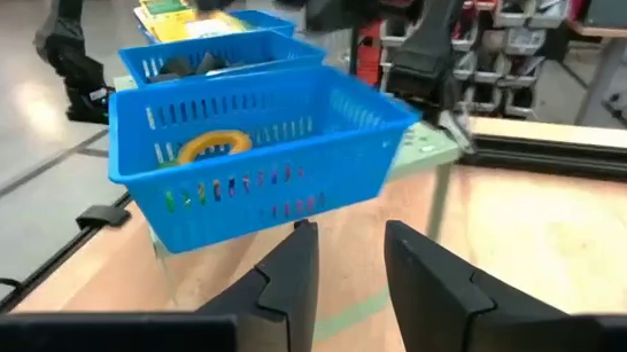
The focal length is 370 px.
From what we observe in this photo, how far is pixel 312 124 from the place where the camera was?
11.56 inches

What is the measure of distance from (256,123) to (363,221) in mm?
220

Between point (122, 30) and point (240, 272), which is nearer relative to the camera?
point (240, 272)

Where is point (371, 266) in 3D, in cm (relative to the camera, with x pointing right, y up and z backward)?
(6.0, -9.4, -38.4)

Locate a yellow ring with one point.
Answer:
(215, 146)

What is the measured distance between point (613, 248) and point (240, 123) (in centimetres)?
42.1

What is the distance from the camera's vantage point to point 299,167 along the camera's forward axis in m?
0.181

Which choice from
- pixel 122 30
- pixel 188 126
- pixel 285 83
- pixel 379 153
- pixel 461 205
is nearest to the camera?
pixel 379 153

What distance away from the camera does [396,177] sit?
10.49 inches

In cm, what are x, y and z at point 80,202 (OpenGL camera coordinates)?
(-115.9, -13.2, -183.4)

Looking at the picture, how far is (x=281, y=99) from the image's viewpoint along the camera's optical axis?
275 millimetres

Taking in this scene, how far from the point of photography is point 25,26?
482.1cm

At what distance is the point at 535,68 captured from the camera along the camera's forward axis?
1.891m

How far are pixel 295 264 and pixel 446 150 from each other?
0.236m

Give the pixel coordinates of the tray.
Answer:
(255, 149)

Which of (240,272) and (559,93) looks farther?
(559,93)

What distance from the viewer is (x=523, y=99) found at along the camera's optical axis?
2.041 m

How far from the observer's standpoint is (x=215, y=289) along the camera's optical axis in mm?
359

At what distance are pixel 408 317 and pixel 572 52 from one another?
4.590m
